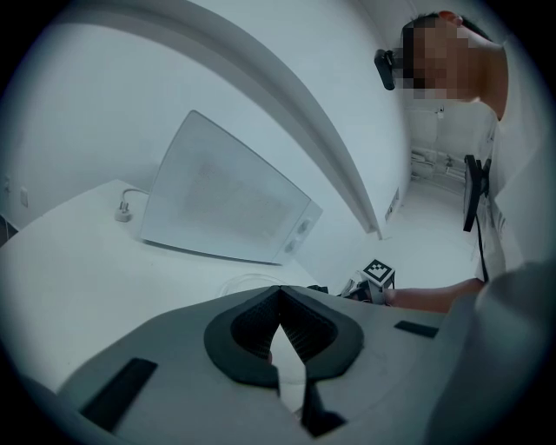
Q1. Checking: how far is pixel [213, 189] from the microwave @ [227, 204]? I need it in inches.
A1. 1.7 inches

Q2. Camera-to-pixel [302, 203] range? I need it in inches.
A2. 14.8 inches

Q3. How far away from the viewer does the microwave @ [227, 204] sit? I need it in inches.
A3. 10.1 inches

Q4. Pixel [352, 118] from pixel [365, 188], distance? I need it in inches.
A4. 23.9 inches

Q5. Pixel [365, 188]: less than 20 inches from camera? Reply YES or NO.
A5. NO

